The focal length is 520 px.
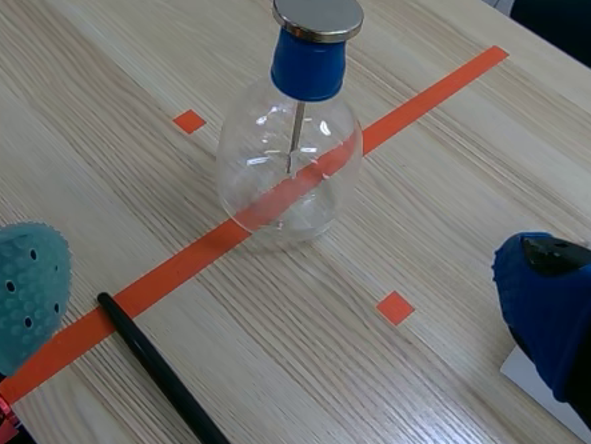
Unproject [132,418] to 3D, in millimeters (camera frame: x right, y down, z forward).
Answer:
(-89, 107, 287)

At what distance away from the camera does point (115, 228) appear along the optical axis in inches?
14.05

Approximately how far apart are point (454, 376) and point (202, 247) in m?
0.185

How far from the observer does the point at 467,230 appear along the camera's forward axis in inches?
15.51

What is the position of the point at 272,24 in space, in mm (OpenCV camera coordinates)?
(-22, -191, 512)

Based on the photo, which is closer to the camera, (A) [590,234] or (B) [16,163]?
(B) [16,163]

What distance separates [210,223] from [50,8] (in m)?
0.275

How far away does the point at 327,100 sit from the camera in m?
0.295

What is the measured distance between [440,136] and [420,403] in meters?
0.239

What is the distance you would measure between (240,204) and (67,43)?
0.247 metres

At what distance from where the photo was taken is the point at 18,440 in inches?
10.97

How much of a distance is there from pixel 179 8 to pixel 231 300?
31.3cm

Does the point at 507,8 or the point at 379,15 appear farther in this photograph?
the point at 507,8

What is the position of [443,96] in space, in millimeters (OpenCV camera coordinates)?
(139, -118, 484)

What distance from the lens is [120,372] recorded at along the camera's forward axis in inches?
11.86

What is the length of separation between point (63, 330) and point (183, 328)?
68 millimetres

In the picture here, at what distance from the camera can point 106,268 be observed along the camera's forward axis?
0.339 metres

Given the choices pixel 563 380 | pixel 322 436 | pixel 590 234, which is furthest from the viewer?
pixel 590 234

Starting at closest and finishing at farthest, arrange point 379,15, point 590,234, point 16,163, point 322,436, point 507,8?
point 322,436, point 16,163, point 590,234, point 379,15, point 507,8

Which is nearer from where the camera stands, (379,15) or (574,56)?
(379,15)

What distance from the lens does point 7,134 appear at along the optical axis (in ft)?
1.290

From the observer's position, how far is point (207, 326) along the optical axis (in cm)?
32.5

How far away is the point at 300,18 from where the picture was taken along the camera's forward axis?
25.8cm
